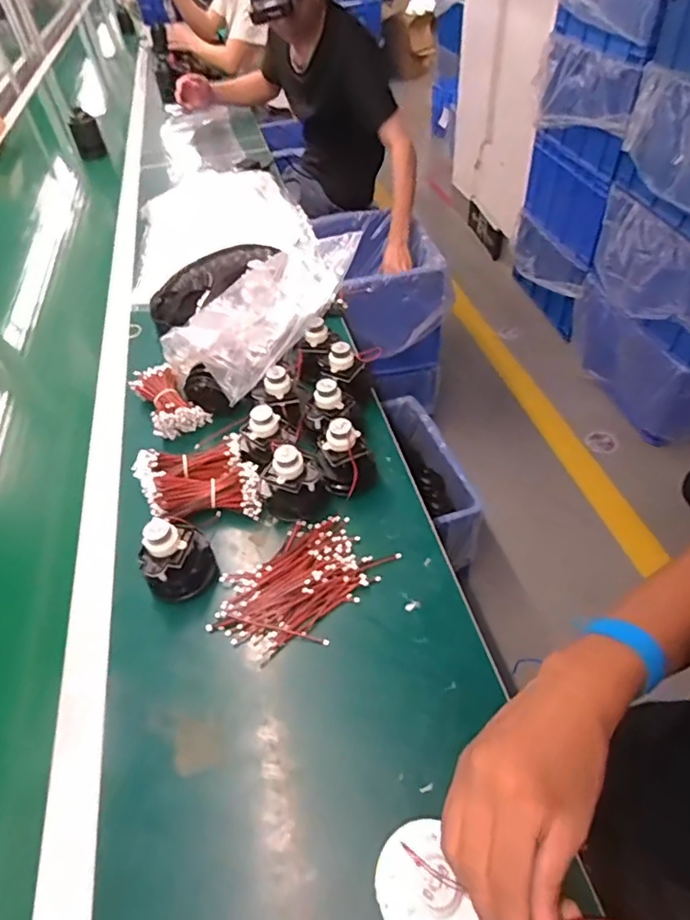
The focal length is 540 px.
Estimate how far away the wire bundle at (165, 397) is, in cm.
73.5
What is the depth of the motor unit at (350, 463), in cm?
60.8
